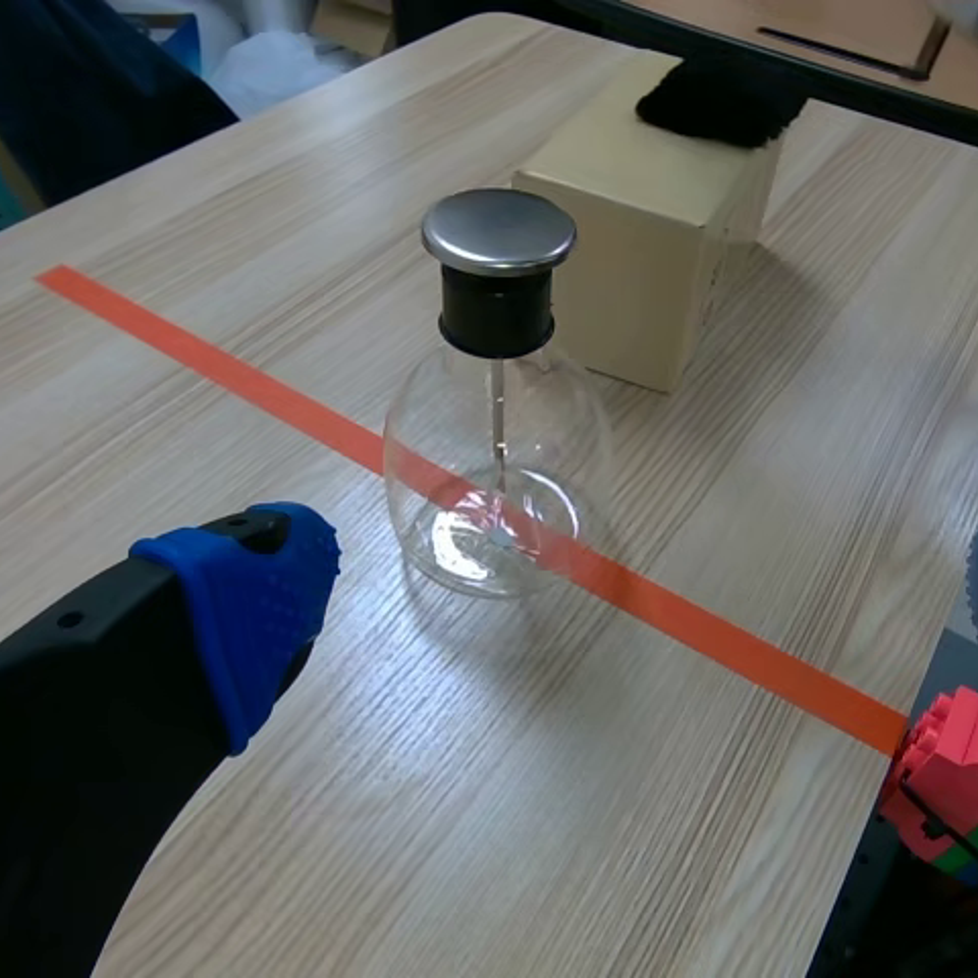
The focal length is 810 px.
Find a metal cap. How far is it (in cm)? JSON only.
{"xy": [492, 233], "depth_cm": 24.9}
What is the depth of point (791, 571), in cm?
36.2
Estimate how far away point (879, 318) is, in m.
0.487
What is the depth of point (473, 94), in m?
0.657
